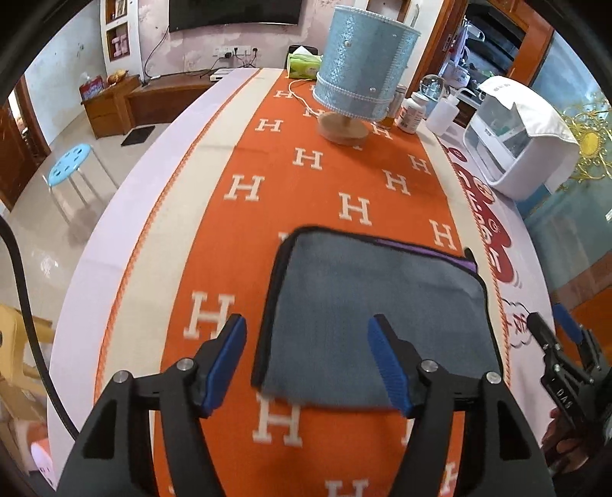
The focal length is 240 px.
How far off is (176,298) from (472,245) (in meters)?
0.43

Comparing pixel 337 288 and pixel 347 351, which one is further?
pixel 337 288

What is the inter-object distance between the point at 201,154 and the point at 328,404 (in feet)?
1.22

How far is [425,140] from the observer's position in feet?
1.55

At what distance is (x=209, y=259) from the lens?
0.24m

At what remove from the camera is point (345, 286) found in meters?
0.24

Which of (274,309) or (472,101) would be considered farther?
(472,101)

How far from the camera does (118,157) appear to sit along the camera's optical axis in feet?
4.24

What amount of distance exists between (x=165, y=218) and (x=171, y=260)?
64mm

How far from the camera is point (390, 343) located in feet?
0.29

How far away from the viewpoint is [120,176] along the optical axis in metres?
1.21

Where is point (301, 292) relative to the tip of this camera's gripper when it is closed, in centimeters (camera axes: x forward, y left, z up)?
(9.3, 0.3, 0.3)

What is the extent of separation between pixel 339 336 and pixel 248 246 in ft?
0.45

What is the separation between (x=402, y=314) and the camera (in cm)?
23.1

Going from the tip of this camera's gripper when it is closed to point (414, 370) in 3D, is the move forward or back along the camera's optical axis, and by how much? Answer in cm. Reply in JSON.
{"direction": "back", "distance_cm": 5.8}

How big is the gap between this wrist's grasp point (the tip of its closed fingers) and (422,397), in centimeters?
8.0

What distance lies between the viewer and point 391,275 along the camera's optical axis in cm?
25.5

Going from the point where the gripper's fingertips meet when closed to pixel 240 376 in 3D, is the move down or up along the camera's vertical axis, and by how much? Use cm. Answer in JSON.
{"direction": "down", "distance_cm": 7.2}

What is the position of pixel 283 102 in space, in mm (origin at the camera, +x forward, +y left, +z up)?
(442, 47, 350)

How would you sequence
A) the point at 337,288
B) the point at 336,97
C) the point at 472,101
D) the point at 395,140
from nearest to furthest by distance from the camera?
the point at 337,288 → the point at 336,97 → the point at 395,140 → the point at 472,101

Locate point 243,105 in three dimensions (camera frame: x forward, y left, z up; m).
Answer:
(0.415, 0.132, 0.330)

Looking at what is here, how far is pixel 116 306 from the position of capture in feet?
0.63

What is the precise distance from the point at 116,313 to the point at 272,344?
0.18m

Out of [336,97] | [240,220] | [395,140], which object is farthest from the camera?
[395,140]

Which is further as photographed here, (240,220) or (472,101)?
(472,101)

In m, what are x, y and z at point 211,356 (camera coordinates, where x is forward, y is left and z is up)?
(0.080, 0.036, -0.038)

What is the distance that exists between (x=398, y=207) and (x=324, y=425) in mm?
300
